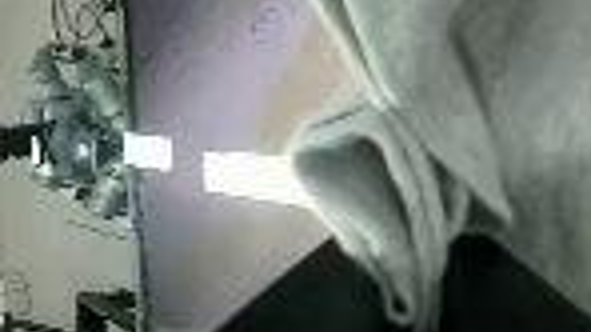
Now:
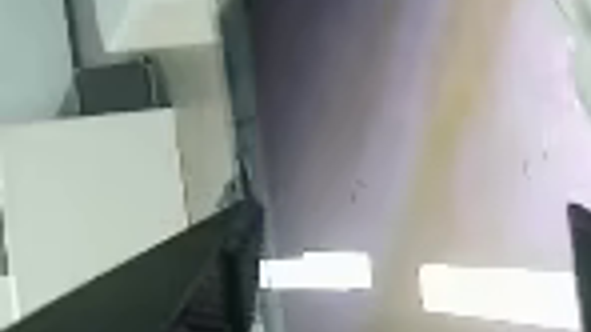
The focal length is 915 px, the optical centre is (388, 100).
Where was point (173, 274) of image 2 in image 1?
on the gripper
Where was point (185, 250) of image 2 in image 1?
on the gripper
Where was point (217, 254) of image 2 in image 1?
on the gripper
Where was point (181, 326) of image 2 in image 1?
on the gripper
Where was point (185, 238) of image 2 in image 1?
on the gripper
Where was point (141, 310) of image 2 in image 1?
on the gripper
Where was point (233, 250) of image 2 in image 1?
on the gripper
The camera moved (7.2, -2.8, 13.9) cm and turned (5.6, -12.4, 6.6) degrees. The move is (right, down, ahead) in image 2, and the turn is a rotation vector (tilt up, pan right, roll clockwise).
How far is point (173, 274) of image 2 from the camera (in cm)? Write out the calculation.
In image 1: it moves with the camera, so can't triangulate
Depth by eye ≈ 15.2 cm
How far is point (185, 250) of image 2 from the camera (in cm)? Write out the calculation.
In image 1: it moves with the camera, so can't triangulate
Depth by eye ≈ 16.2 cm
